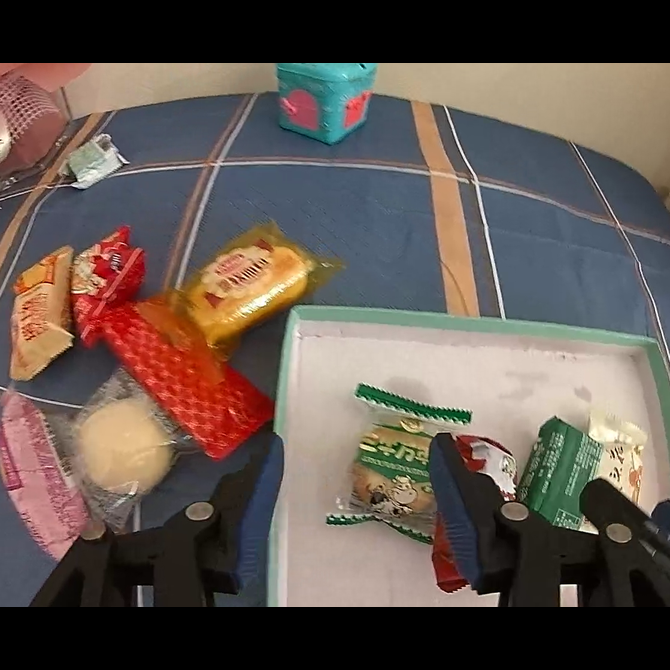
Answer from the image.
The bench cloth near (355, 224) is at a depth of 10.7 inches.
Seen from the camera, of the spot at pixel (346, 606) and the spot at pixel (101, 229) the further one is the spot at pixel (101, 229).
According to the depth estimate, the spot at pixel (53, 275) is 8.3 inches from the camera.
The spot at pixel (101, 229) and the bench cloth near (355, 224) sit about 8.6 inches from each other.
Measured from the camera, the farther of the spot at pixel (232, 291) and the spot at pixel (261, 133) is the spot at pixel (261, 133).
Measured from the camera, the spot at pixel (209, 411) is 6.9 inches away.
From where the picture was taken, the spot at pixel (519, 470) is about 7.6 inches away.
